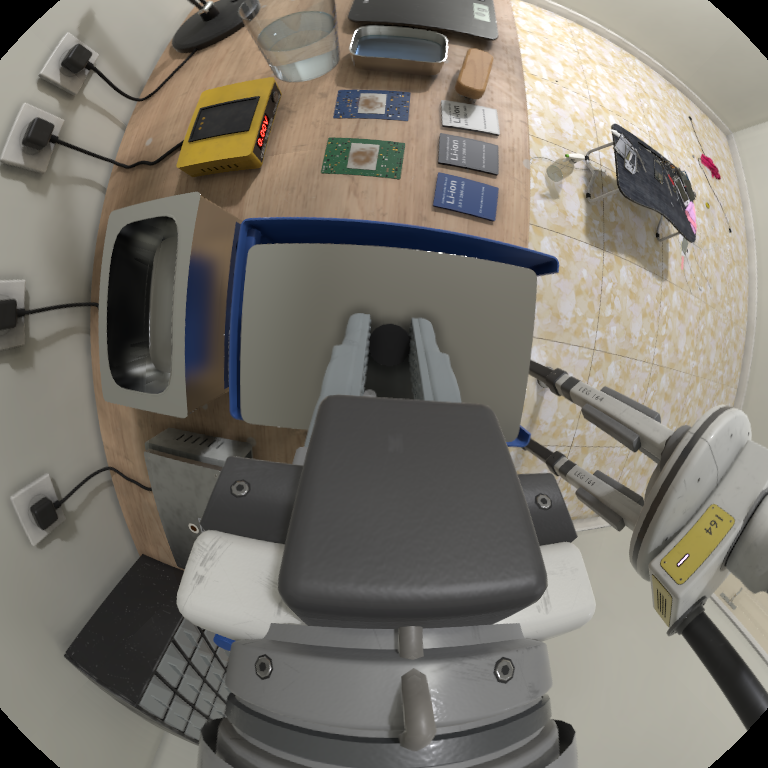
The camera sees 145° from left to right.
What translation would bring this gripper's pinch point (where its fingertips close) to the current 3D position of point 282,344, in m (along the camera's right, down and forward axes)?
(-0.063, 0.007, 0.005)

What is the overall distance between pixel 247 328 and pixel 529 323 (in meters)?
0.173

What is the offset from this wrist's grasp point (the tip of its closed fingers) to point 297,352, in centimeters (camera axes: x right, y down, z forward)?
(-5.4, 1.2, 0.6)

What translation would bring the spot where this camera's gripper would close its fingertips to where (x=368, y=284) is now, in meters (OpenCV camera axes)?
(-0.012, -0.026, 0.000)

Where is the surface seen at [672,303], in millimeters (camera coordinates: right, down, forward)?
(1678, -468, 1146)

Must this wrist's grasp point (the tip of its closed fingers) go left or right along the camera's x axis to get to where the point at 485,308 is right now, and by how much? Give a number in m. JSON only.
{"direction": "right", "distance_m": 0.057}

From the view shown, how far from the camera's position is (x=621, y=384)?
1.252m

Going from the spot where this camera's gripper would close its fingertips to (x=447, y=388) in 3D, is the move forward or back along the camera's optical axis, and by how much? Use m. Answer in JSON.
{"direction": "back", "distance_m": 0.057}

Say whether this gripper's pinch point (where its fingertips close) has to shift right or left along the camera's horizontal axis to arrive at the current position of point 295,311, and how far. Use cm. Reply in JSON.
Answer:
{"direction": "left", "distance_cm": 5.5}

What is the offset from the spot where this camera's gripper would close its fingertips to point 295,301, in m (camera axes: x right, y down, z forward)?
(-0.055, -0.018, 0.001)

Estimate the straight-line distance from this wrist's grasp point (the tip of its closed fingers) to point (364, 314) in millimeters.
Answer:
17

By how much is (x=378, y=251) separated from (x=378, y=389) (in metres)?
0.080

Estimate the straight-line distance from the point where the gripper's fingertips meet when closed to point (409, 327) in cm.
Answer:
1.2

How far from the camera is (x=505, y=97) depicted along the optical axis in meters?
0.248

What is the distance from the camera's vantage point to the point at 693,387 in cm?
126.5

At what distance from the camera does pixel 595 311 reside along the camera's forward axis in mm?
1168

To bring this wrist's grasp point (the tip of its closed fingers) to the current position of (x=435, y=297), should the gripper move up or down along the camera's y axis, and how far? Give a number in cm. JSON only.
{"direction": "up", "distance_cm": 2.0}

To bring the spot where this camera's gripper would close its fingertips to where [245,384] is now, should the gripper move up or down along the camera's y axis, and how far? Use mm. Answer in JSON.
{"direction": "down", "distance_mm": 31}

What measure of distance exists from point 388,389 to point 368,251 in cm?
8.1

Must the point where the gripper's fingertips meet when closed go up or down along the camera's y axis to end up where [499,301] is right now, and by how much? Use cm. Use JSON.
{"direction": "up", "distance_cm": 1.9}
